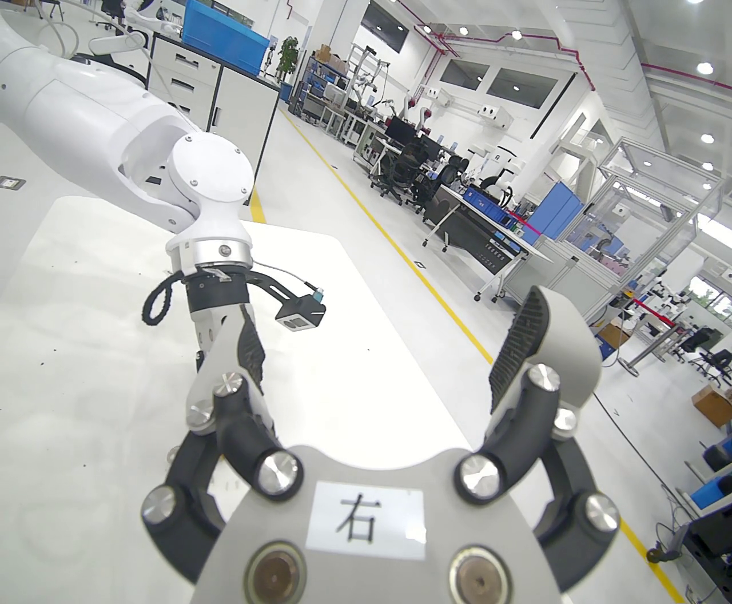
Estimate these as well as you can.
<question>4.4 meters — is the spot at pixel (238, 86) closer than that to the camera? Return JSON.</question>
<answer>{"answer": true}</answer>
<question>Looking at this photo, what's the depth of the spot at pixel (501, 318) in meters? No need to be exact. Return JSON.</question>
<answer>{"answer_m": 2.8}</answer>
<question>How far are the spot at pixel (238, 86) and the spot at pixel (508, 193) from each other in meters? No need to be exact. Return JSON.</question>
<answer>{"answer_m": 3.5}</answer>
